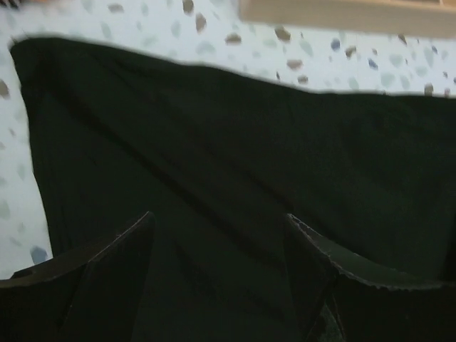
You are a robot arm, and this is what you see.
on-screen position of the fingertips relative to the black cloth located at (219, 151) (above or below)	Below
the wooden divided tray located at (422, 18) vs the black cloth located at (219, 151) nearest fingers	The black cloth
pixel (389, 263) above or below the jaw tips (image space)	Below
